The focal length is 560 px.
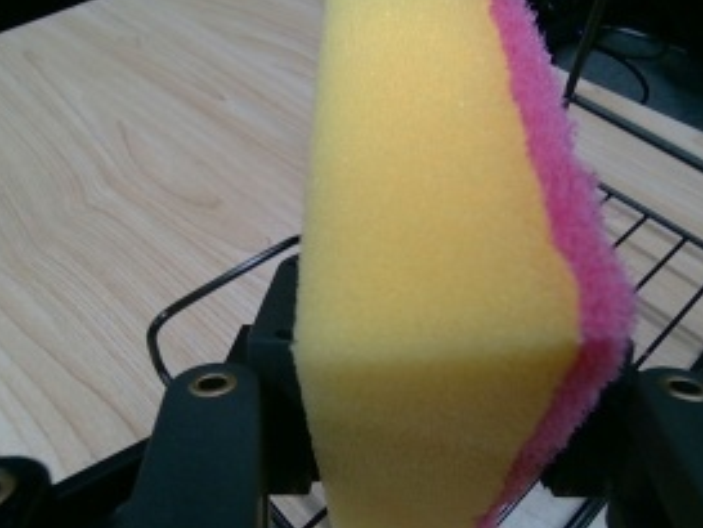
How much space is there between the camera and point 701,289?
9.68 inches

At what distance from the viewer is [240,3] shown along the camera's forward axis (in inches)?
16.92

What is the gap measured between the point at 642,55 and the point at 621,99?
1557 millimetres

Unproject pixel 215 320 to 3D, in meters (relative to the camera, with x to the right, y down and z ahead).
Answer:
(-0.059, 0.025, 0.242)

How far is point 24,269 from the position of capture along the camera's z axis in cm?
26.0

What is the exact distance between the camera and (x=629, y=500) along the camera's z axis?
0.07 metres

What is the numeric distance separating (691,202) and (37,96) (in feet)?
1.26

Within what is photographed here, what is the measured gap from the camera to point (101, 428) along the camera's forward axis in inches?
8.21

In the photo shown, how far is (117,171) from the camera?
11.98 inches

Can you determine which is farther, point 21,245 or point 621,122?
point 21,245

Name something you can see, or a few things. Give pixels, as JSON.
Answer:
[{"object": "sponge", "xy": [444, 289]}]

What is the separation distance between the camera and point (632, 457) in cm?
7.2

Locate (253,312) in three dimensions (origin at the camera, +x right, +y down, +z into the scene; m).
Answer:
(-0.042, 0.021, 0.245)

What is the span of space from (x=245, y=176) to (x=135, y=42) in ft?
0.55

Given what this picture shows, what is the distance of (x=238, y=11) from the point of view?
1.384 feet

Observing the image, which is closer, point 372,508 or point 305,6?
point 372,508

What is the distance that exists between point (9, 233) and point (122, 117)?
0.327 feet
